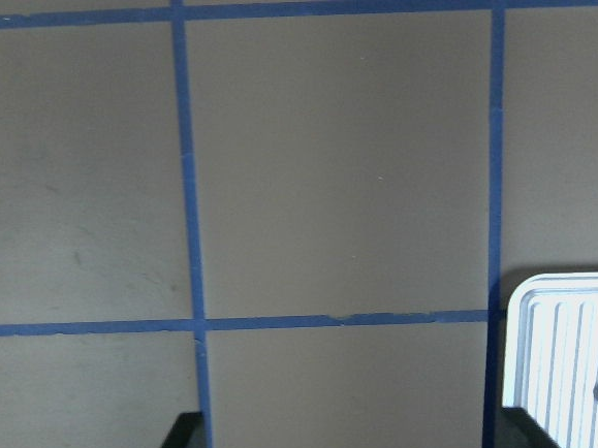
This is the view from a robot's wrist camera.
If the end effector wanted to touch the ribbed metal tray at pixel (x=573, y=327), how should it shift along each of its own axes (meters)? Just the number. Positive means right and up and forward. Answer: [+0.202, -0.034, +0.233]
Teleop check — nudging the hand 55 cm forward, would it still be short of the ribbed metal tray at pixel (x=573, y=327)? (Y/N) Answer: N
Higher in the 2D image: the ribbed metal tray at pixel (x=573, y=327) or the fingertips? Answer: the ribbed metal tray at pixel (x=573, y=327)
